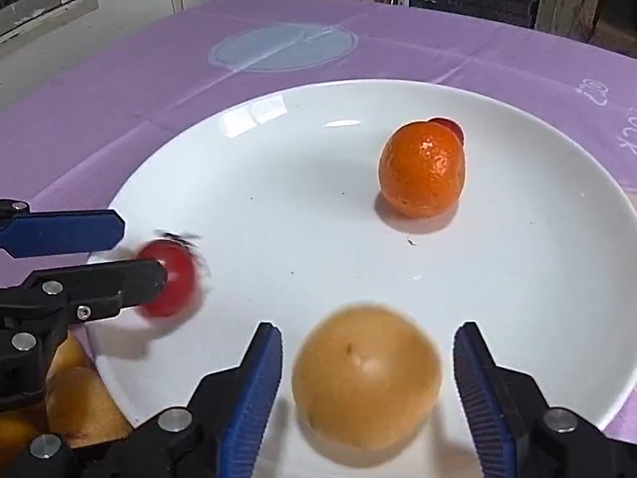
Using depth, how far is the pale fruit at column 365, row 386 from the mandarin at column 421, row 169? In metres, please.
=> 0.113
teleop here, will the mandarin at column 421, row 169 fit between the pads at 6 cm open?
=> yes
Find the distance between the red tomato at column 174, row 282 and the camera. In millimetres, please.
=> 168
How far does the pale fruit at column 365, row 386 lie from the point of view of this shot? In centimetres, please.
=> 12.3
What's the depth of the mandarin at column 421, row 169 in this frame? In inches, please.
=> 8.1
